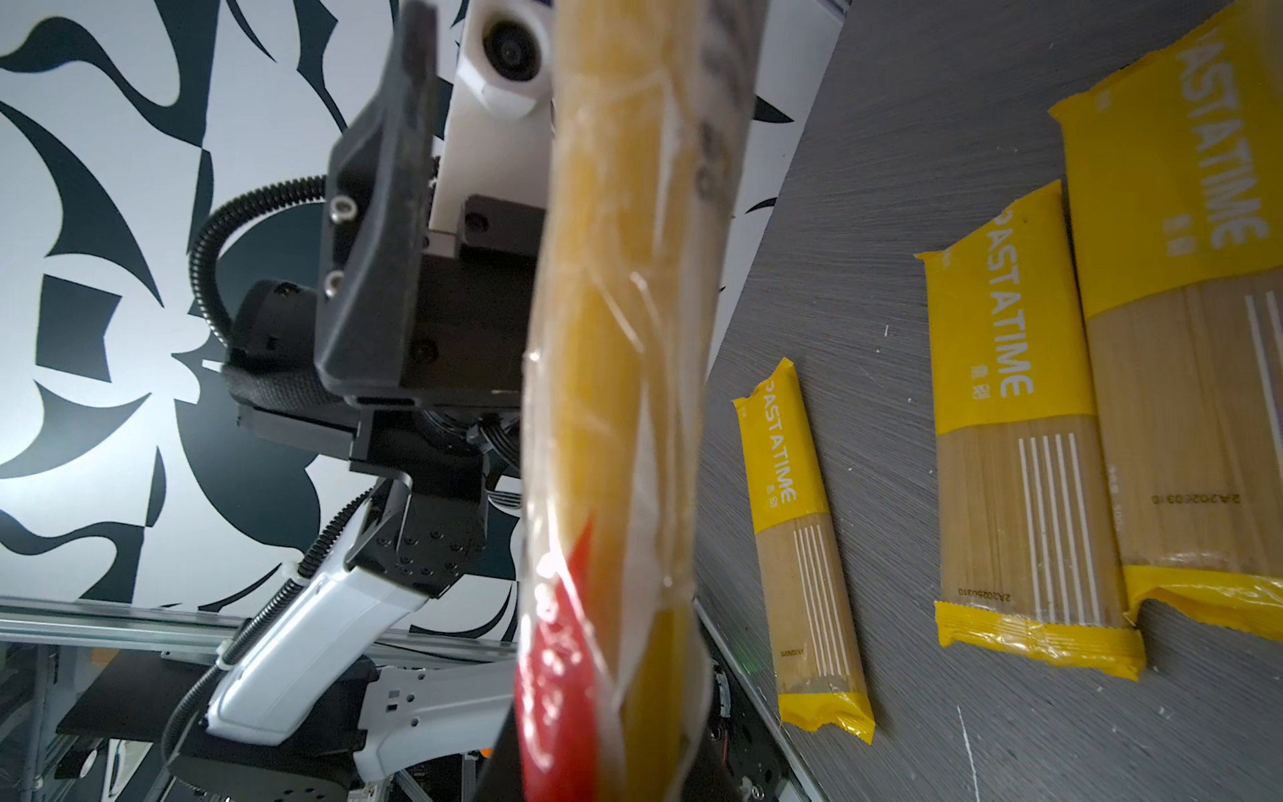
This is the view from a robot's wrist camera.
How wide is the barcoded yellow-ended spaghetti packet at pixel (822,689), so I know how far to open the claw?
7.3 centimetres
